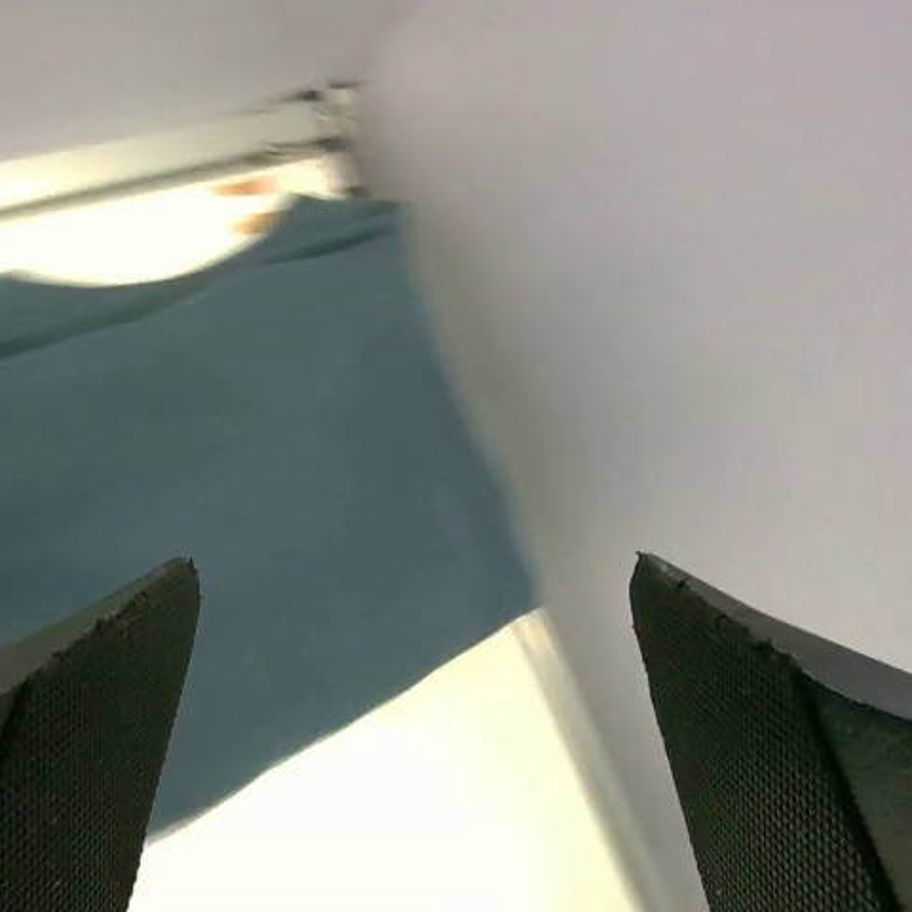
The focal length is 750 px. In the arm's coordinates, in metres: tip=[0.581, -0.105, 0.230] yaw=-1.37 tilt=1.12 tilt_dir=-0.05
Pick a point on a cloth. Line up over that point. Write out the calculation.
Cloth: pixel (247, 417)
Going straight down, the gripper lands at: (203, 585)
Error right in the image ~ 0.016 m
Error up in the image ~ 0.078 m
Image right, in the arm's axes = (cos(yaw), sin(yaw)) = (cos(-1.37), sin(-1.37)) = (0.199, -0.980)
Image up, in the arm's axes = (-sin(yaw), cos(yaw)) = (0.980, 0.199)
Move = error right * image right + error up * image up = 0.016 * (0.199, -0.980) + 0.078 * (0.980, 0.199) = (0.080, 0.000) m
New position = tip + move = (0.581, -0.105) + (0.080, 0.000) = (0.661, -0.105) m
Length of the move = sqrt(0.080**2 + 0.000**2) = 0.080 m
Already lined up (within 0.02 m)? 0.080 >= 0.02, so no
